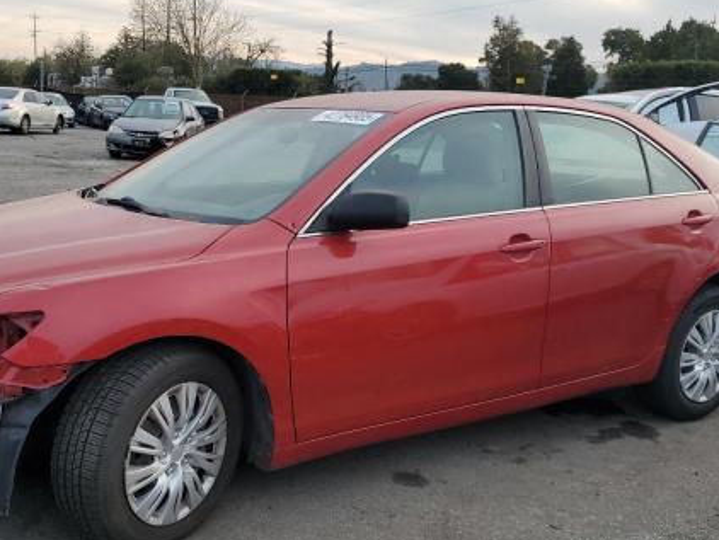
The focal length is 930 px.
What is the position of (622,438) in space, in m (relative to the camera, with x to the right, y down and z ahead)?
(1.29, 0.83, 4.60)

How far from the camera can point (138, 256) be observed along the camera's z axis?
124 inches

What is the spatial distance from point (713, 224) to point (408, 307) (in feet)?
6.57

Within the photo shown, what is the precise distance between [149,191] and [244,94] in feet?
168

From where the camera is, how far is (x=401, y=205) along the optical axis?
345cm

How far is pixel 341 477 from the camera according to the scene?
3.93m

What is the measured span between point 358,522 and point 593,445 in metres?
1.49

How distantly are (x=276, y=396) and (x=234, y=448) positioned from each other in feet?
0.84

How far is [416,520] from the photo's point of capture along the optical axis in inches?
140

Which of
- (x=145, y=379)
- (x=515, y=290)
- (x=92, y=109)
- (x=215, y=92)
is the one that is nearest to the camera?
(x=145, y=379)

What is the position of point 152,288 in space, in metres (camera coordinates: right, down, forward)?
(-0.69, 0.06, 3.03)

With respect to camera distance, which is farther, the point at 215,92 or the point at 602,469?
the point at 215,92

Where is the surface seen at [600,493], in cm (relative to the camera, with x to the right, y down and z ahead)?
(101, 94, 394)

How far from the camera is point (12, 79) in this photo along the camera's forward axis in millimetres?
65802

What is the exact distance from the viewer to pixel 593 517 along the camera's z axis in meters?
3.70

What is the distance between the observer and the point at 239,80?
59.3m

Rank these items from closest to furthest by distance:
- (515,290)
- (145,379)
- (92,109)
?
(145,379), (515,290), (92,109)

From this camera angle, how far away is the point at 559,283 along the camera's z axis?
409 cm

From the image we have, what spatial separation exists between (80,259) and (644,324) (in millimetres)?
2714

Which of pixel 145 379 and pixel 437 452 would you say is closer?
pixel 145 379

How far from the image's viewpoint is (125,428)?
295cm

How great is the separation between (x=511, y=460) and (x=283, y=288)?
156 cm

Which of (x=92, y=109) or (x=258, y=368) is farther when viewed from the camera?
(x=92, y=109)
